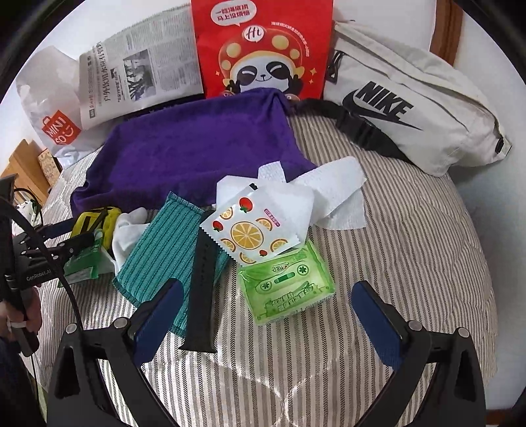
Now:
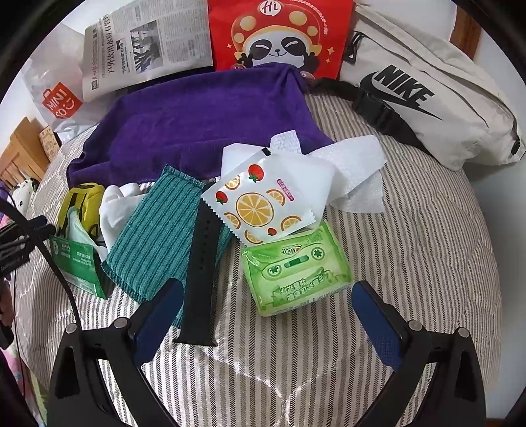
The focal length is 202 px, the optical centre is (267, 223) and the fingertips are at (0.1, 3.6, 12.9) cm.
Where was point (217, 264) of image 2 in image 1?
[216, 282]
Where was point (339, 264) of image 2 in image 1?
[322, 278]
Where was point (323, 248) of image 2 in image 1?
[307, 265]
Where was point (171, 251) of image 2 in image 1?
[176, 271]
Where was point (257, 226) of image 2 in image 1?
[250, 249]
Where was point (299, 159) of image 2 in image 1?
[283, 190]
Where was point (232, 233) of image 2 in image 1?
[229, 255]
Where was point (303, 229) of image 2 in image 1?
[289, 249]
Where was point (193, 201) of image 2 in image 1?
[195, 227]
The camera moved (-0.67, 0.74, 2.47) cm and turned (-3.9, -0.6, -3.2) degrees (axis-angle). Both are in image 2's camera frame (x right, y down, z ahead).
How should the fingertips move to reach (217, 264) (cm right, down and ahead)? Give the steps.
Same point in image 1: (216, 282)
Lens distortion: small
With the camera's turn undone = (216, 282) rotated by (3.9, 0.6, 3.2) degrees = (216, 264)
Shift in x = 216 − 217 = -1 px, too small to triangulate
Depth by eye ≈ 16.3 cm
Right of the camera ≈ -4.2 cm
Down from the camera ≈ 3.4 cm
Offset = (right, down, depth) − fingertips = (-4.2, 3.4, 16.3) − (0.1, 3.6, 12.9) = (-4.3, -0.2, 3.4) cm
Is that point where the fingertips would close? no
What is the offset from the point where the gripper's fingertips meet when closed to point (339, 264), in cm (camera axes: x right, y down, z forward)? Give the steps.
Same point in image 1: (322, 278)
Lens distortion: too large to triangulate
Depth by eye ≈ 13.6 cm
Right of the camera ≈ 5.1 cm
Down from the camera ≈ 3.0 cm
Offset = (right, down, depth) − fingertips = (5.1, 3.0, 13.6) − (0.1, 3.6, 12.9) = (5.0, -0.6, 0.7) cm
Is that point where the fingertips would close? no
